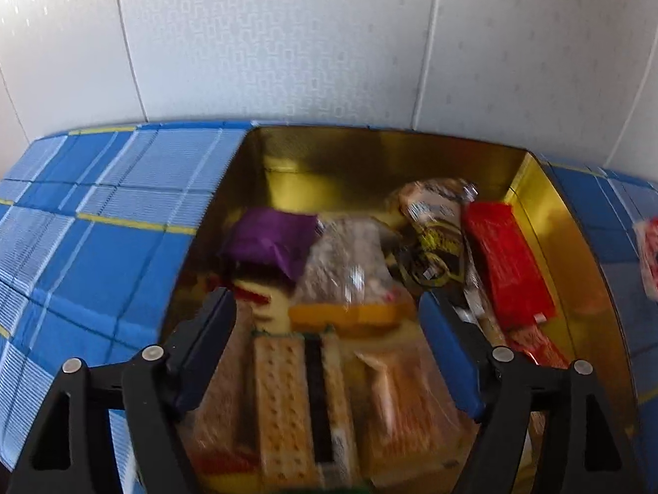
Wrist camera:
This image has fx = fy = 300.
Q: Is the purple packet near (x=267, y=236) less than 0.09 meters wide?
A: yes
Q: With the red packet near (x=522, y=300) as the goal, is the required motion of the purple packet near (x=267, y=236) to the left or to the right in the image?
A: right
